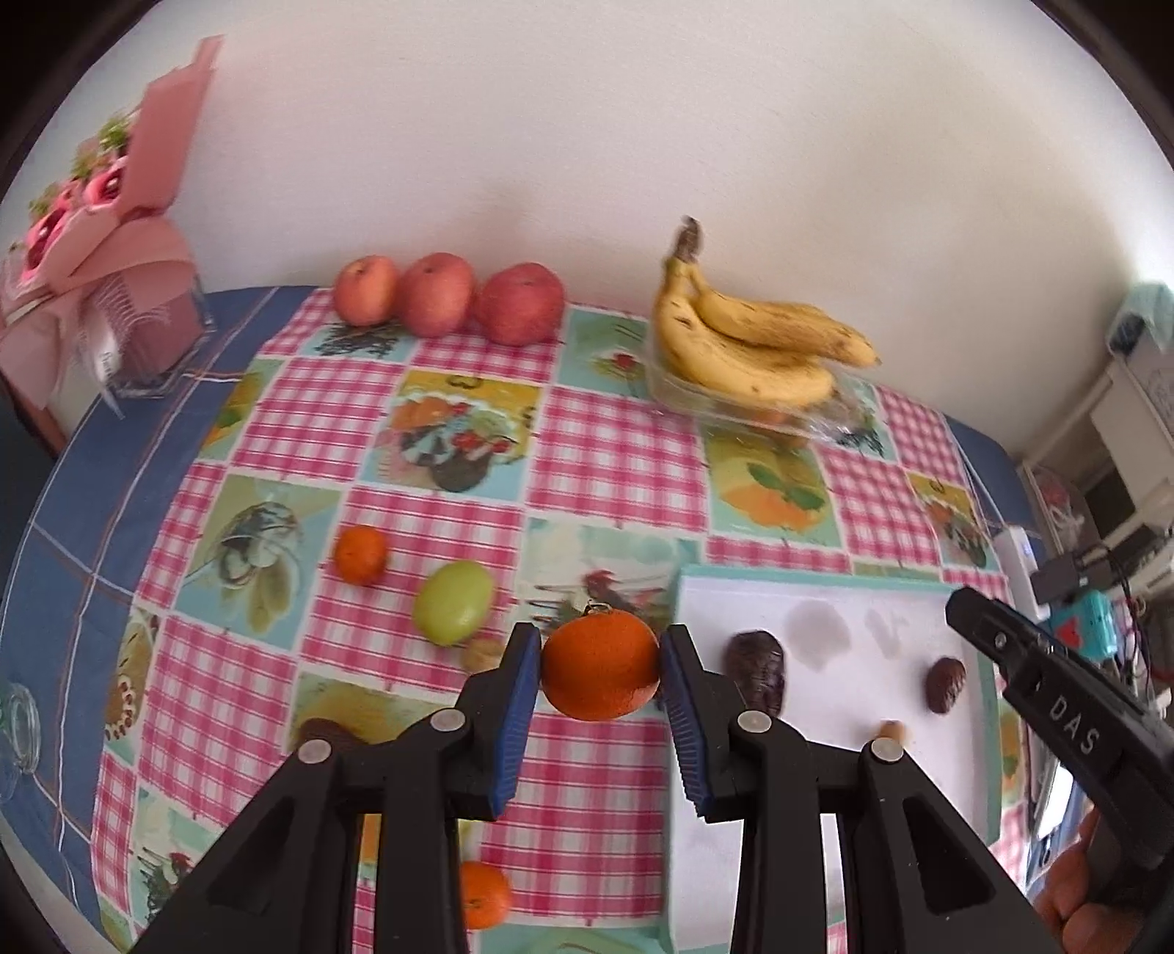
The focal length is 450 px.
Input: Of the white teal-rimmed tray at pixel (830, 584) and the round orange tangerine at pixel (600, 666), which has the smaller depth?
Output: The round orange tangerine
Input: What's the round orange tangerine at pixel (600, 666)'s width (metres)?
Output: Approx. 0.034 metres
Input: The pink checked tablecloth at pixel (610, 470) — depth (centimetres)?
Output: Approx. 31.4 centimetres
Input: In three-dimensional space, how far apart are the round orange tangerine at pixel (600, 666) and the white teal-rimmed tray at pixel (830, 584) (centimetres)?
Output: Approx. 23.1 centimetres
